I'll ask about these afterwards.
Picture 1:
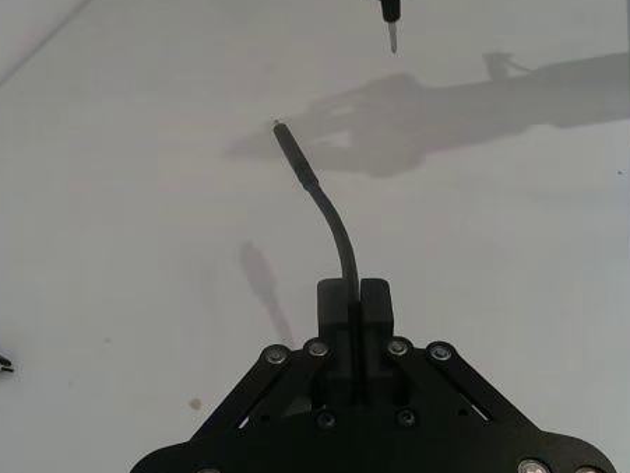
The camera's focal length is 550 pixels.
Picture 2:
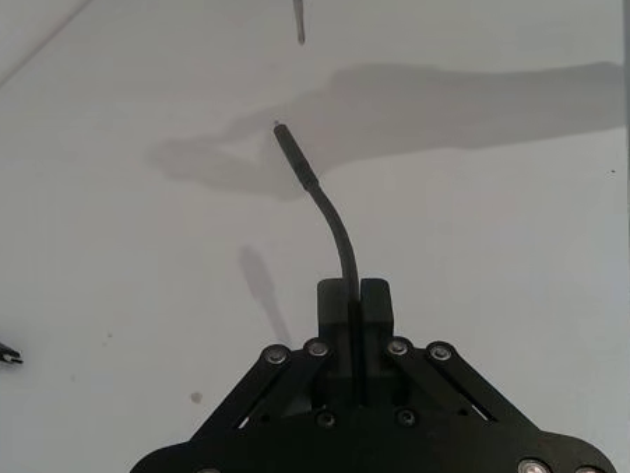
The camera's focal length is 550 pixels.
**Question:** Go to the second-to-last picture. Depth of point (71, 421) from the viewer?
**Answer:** 26.4 centimetres.

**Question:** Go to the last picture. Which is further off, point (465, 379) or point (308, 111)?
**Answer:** Point (308, 111).

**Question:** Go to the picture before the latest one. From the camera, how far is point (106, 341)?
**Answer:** 29.0 centimetres.

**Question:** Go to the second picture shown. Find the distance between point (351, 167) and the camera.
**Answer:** 34.4 centimetres.

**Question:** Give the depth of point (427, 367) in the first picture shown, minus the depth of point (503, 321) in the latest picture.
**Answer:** -11.0 centimetres.

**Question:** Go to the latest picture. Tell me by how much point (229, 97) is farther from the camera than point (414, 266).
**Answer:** 13.8 centimetres.

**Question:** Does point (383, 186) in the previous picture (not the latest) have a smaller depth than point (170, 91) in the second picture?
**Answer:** Yes.

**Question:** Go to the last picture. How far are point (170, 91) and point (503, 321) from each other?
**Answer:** 31.8 centimetres.

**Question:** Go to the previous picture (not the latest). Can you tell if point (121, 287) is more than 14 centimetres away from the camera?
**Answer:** Yes.

